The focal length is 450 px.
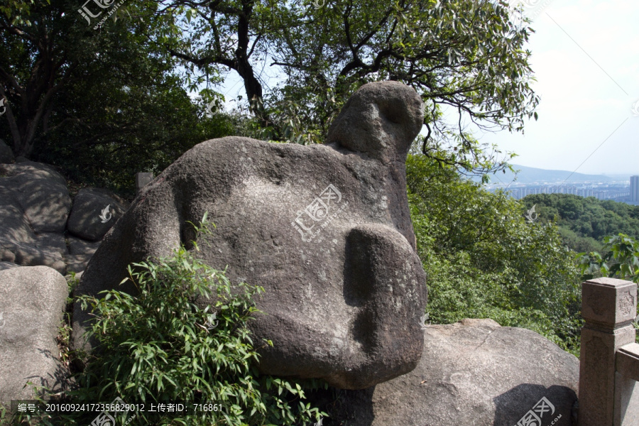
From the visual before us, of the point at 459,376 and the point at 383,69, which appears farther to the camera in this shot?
the point at 383,69

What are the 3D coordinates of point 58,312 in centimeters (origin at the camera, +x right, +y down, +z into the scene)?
(-182, 69, 314)

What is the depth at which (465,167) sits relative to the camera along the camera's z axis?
31.5ft

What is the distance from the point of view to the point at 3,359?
2693 millimetres

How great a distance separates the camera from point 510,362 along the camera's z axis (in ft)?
13.1

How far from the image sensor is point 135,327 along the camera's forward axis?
238 cm

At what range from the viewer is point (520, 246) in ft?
29.9

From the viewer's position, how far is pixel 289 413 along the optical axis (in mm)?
2727

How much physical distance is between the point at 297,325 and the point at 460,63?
22.1 feet

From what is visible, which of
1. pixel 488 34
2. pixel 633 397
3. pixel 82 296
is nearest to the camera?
pixel 82 296

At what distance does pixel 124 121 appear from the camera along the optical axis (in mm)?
9812

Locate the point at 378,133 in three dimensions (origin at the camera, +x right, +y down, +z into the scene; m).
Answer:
(0.48, -0.64, 3.63)

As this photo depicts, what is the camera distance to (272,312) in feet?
8.83

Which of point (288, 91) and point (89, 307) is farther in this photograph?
point (288, 91)

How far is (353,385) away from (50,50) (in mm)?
8998

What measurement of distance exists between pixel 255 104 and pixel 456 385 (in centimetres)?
582

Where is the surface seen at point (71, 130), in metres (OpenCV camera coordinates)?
(-5.34, -1.76, 9.71)

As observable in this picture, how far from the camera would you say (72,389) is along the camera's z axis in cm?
267

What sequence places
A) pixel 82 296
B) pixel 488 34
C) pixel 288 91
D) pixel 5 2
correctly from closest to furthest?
pixel 82 296, pixel 5 2, pixel 488 34, pixel 288 91

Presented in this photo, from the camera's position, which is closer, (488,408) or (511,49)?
(488,408)

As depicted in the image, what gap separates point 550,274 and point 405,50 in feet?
16.8

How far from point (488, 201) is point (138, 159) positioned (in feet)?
25.7

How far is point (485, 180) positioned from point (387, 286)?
746cm
